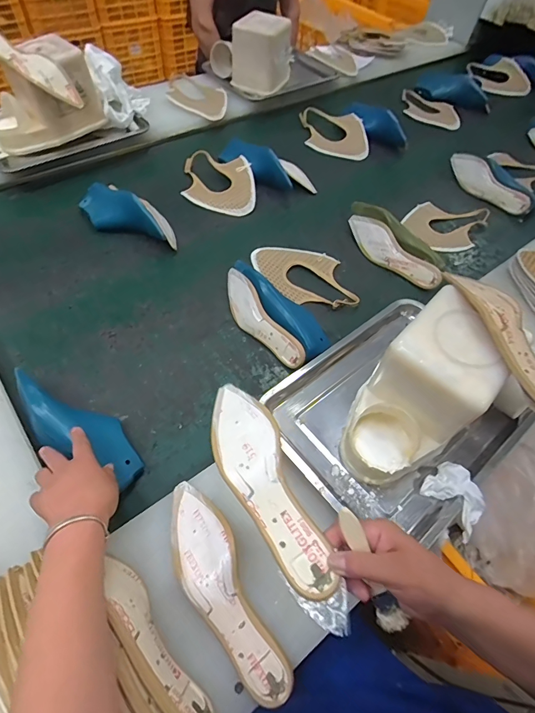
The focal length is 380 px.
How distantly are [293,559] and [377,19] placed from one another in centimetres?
235.0

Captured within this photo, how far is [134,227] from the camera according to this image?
2.770 ft

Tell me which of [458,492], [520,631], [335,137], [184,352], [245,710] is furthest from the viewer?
[335,137]

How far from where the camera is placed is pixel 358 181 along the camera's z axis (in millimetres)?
1172

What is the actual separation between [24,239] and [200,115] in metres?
0.68

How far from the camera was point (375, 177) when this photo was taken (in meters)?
1.18

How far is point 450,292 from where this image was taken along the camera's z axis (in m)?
0.52

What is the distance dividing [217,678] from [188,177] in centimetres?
103.6

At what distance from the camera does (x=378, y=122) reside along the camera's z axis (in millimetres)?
1189

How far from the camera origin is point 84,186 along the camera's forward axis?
0.98 meters

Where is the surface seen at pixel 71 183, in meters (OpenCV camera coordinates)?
(-0.501, -0.444, 0.985)

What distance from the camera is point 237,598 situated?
0.43m

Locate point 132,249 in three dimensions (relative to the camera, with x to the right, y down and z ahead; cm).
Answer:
(-29.5, -23.4, 84.2)

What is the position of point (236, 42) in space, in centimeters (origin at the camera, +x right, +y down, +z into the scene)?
(-9.6, -96.1, 117.5)

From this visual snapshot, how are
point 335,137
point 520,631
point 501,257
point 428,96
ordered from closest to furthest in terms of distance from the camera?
point 520,631 < point 501,257 < point 335,137 < point 428,96

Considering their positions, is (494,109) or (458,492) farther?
(494,109)

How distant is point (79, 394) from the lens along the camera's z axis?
64.1 cm

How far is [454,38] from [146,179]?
1669 millimetres

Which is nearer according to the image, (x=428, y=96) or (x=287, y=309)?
(x=287, y=309)

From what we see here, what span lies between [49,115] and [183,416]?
32.41 inches

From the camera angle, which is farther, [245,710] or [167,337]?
[167,337]

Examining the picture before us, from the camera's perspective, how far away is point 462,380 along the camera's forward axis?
449 mm

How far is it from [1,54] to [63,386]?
0.75 meters
